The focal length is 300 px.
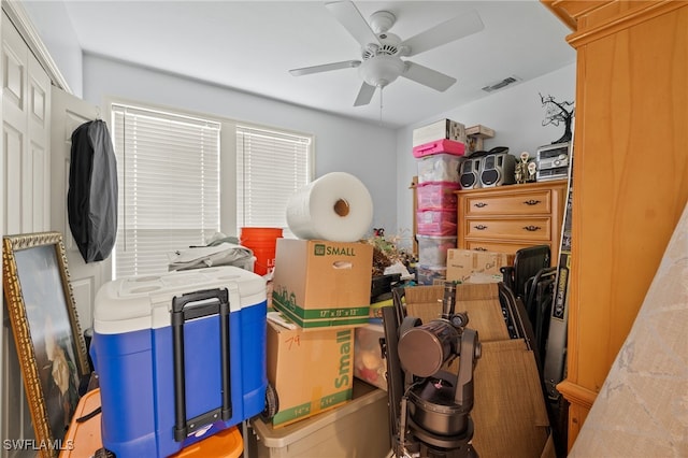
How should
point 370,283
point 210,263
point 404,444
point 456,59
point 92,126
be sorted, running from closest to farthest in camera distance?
point 404,444
point 370,283
point 210,263
point 92,126
point 456,59

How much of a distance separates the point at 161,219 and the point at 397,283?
8.72 feet

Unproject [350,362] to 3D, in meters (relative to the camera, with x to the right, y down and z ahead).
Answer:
(0.03, 0.53, 1.20)

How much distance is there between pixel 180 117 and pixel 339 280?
2891mm

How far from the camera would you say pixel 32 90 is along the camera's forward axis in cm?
133

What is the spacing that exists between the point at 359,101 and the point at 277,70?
91 centimetres

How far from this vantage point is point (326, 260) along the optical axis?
1111 mm

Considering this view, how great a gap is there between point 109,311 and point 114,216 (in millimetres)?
1763

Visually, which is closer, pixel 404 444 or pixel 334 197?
pixel 404 444

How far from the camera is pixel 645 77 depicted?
28.2 inches

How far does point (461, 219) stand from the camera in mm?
3365

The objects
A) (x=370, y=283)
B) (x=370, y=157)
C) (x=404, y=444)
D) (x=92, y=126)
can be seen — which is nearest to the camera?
(x=404, y=444)

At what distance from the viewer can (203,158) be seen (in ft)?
10.7

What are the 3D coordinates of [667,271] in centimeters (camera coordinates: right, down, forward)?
(65, 9, 60)

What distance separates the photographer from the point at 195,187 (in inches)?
127

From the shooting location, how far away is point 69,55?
2.11 m

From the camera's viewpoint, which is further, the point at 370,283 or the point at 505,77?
the point at 505,77

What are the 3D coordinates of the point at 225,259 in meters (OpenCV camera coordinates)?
(-0.60, 0.15, 1.51)

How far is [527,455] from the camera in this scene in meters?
1.03

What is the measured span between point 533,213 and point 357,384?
2.32 metres

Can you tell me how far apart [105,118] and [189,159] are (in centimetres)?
75

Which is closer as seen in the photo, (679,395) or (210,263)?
(679,395)

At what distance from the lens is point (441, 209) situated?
3.39 metres
